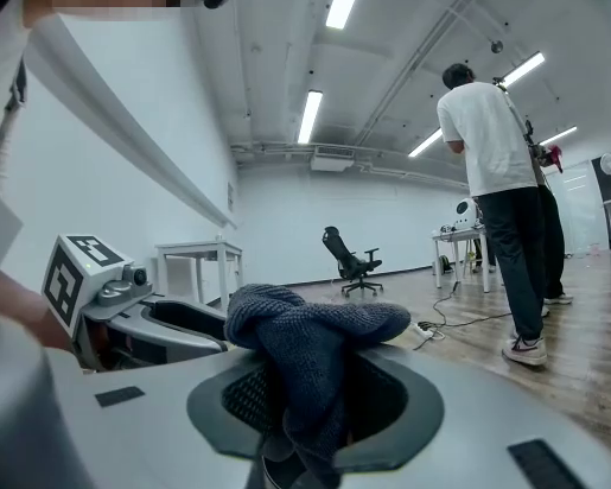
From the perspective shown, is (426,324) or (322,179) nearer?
(426,324)

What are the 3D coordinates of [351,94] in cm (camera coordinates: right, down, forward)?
(72.7, -250.8, 244.5)

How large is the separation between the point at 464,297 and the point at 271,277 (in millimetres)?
3246

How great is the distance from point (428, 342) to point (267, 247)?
3296 mm

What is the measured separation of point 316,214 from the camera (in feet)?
12.833

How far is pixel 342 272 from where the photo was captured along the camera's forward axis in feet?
8.266

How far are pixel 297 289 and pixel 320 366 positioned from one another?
339.0cm

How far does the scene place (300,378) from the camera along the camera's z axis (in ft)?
0.228

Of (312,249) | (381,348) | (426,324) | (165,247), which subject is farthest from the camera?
(312,249)

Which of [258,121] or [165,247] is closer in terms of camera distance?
[165,247]

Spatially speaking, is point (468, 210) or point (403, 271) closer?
point (468, 210)

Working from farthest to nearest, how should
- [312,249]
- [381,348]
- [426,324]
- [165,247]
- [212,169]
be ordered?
[312,249] > [212,169] > [165,247] > [426,324] > [381,348]

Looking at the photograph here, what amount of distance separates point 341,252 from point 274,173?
257.5cm

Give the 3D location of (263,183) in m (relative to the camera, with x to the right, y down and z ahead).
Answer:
(-0.930, -1.360, 3.876)

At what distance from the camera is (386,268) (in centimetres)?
392.5

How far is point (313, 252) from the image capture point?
379.2 centimetres

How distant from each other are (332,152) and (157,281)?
3.629 meters

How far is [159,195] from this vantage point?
1375 mm

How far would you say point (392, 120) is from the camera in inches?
118.63

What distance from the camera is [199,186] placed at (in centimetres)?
198.2

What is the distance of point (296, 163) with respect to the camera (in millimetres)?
4004

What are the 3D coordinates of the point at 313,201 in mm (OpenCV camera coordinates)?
(179, -968, 3946)

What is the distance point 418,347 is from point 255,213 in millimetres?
3648
